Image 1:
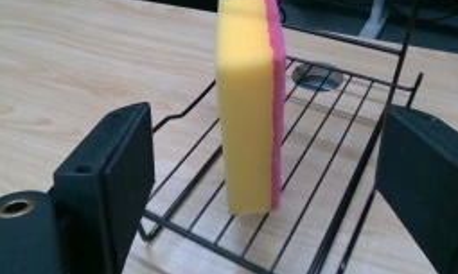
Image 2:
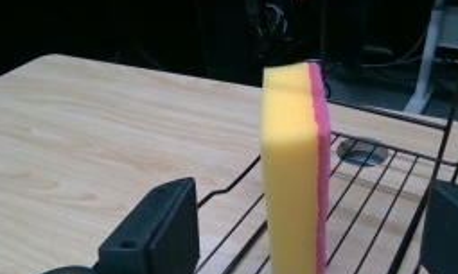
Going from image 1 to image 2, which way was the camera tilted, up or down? up
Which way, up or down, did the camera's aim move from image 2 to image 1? down
